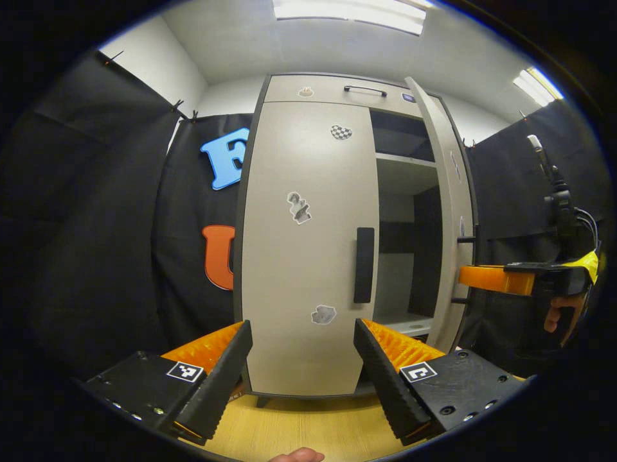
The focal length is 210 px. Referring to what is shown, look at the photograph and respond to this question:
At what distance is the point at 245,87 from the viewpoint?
100.9 centimetres

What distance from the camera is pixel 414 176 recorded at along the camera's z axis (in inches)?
18.31

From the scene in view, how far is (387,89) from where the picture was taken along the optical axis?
394 mm

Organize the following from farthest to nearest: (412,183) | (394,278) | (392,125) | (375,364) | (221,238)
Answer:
(221,238) > (394,278) > (412,183) > (392,125) > (375,364)

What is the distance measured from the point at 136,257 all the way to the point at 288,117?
2.559 feet

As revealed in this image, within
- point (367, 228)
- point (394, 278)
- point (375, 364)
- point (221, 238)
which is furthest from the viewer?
point (221, 238)

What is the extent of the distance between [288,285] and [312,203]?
167mm

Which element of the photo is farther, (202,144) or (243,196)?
(202,144)

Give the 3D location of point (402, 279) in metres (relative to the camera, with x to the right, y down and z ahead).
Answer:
(0.330, 0.194, 0.655)

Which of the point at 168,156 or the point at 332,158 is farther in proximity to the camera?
the point at 168,156

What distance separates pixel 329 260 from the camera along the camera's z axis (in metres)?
0.347

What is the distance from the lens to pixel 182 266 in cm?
73.7

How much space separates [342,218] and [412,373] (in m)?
0.309

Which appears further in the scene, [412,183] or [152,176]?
[152,176]

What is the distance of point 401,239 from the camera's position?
65.4 centimetres

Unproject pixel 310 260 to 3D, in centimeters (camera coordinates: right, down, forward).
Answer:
(0.4, 5.8, 34.7)

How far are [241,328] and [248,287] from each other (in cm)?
22.3

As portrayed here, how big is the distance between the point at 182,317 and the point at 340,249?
32.60 inches

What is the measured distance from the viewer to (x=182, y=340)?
2.286 ft

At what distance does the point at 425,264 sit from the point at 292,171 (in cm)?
52.6

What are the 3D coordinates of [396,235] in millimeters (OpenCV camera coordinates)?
(298, 18, 654)

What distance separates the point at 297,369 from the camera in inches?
13.07

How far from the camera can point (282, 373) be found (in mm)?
332
